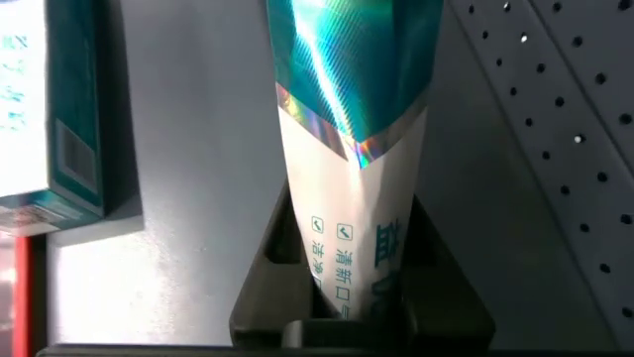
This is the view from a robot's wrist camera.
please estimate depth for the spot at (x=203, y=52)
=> Roughly 20.9 cm
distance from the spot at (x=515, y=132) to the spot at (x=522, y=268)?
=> Roughly 9.3 cm
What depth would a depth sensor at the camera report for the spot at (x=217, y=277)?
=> Roughly 16.3 cm
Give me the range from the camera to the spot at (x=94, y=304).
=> Roughly 15.1 cm
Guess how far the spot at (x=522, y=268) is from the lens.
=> Roughly 19.3 cm
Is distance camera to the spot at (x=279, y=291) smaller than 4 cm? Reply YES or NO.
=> NO
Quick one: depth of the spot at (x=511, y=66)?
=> Roughly 22.4 cm
